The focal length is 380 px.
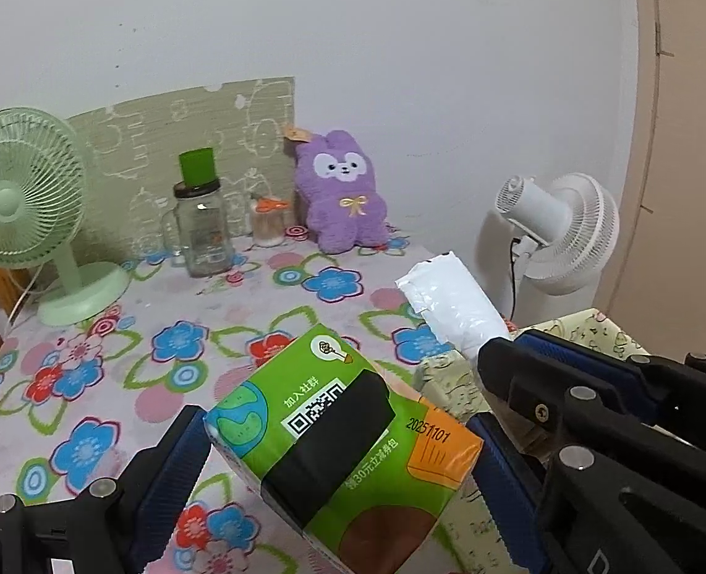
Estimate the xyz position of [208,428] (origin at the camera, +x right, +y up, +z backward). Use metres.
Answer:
(-0.043, -0.042, -0.102)

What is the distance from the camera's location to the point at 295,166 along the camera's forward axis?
675mm

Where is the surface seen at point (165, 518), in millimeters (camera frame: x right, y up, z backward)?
(-44, -55, -71)

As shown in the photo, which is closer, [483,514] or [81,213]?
[483,514]

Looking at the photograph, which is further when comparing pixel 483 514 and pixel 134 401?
pixel 134 401

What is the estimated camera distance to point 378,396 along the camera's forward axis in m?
0.115

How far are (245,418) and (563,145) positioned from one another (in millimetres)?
1082

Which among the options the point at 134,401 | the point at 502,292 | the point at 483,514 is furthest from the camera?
the point at 502,292

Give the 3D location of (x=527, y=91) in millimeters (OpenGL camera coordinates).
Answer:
(423, 477, -766)

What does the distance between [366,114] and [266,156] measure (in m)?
0.206

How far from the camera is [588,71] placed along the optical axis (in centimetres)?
79.2

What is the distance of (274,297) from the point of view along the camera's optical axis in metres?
0.503

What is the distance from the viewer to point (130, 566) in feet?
0.170

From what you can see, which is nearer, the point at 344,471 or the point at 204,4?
the point at 344,471

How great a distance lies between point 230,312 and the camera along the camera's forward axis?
47.4 cm

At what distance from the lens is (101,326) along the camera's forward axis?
44.4 cm

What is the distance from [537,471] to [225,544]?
0.240 meters

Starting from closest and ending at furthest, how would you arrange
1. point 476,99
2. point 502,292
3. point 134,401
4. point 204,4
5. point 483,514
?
point 483,514 < point 134,401 < point 204,4 < point 476,99 < point 502,292

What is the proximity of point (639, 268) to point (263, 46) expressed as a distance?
1238 millimetres

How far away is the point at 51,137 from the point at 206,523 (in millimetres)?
442

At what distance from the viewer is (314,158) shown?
61.4 cm

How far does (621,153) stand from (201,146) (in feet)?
3.977

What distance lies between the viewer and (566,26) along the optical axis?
705mm
